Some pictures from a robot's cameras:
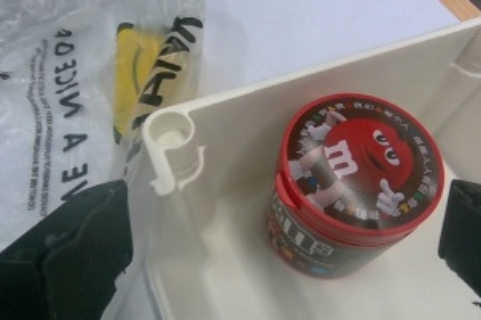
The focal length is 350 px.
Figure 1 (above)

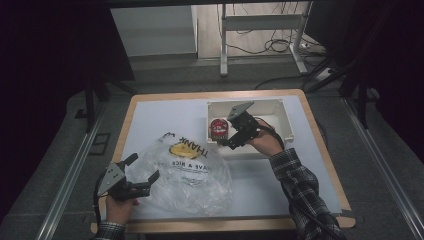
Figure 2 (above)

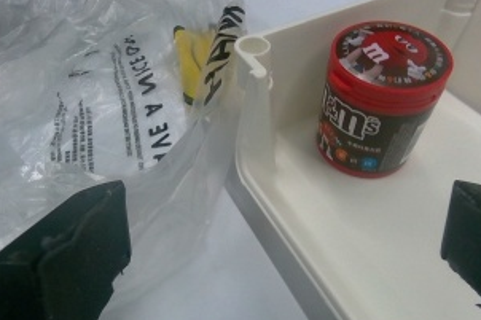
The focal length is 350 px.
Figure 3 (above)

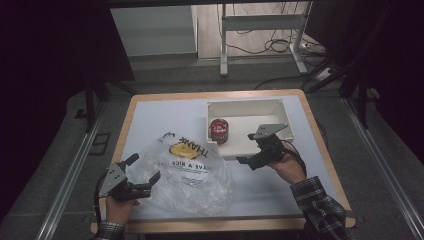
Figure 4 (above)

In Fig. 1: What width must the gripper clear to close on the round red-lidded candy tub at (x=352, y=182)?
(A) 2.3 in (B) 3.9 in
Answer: (A) 2.3 in
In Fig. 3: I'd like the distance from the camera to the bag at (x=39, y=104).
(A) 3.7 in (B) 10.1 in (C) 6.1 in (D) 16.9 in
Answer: (B) 10.1 in
